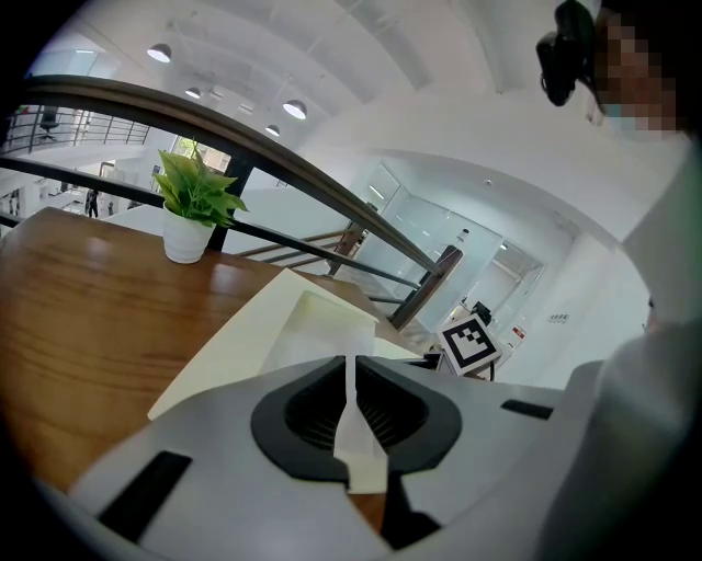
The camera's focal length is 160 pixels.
Tell which is farther away: pixel <465, 158> or pixel <252, 403>.
Pixel <465, 158>

What's the distance from my viewpoint to pixel <380, 147>? I need it in m.
~2.18 meters

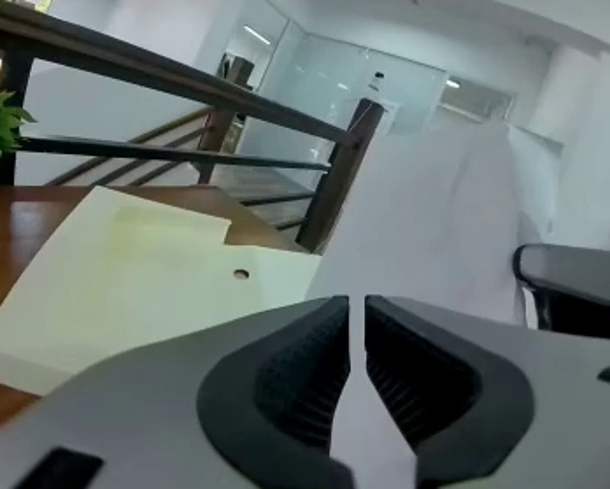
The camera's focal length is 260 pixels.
Tell which is farther away: pixel <524, 37> or pixel <395, 30>.
Pixel <395, 30>

What's the distance from my viewpoint to pixel <153, 120>? I need it in m.
~1.94 meters

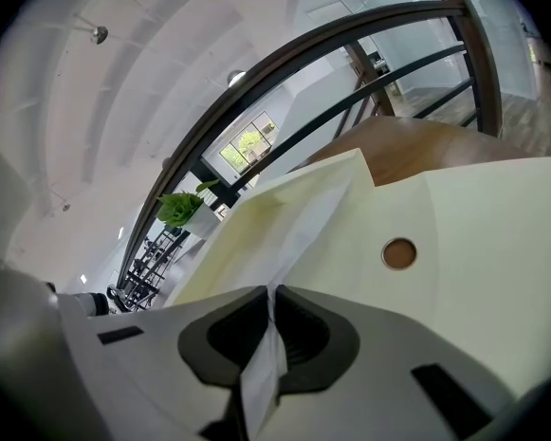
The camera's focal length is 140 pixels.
Tell which is farther away: pixel <157, 119> or pixel <373, 280>.
Pixel <157, 119>

What's the distance from my viewpoint to pixel <376, 231>? I need it in m.
~0.12 meters

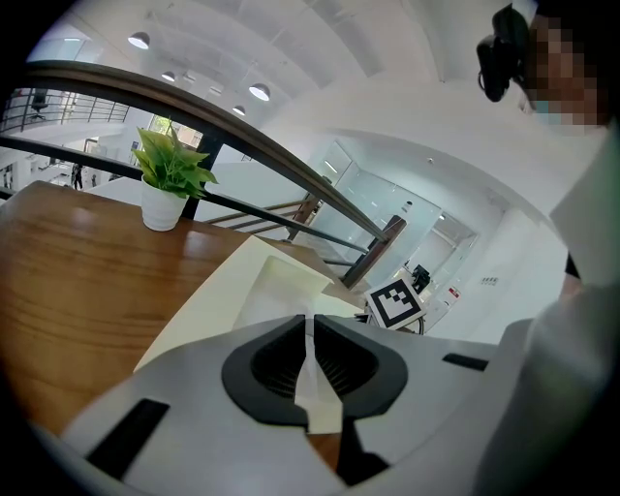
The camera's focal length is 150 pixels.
Tell which is farther away: pixel <397, 311> or pixel <403, 192>.
Pixel <403, 192>

What's the distance from my viewpoint to pixel <206, 263>? I need it in m.
~0.26 meters

